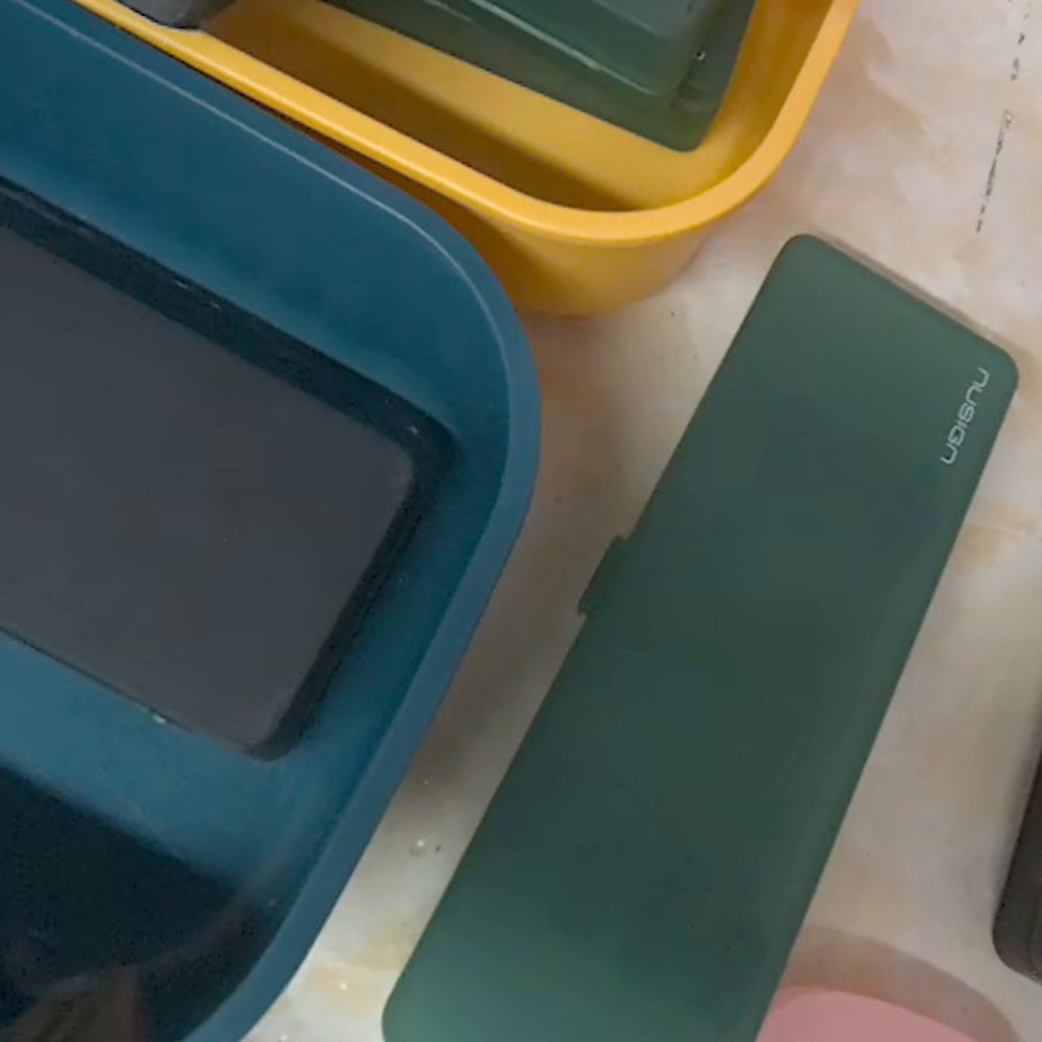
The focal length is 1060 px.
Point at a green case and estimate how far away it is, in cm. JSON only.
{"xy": [586, 990], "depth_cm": 21.4}
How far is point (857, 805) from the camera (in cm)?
25.9
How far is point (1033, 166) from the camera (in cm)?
32.6
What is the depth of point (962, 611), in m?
0.279
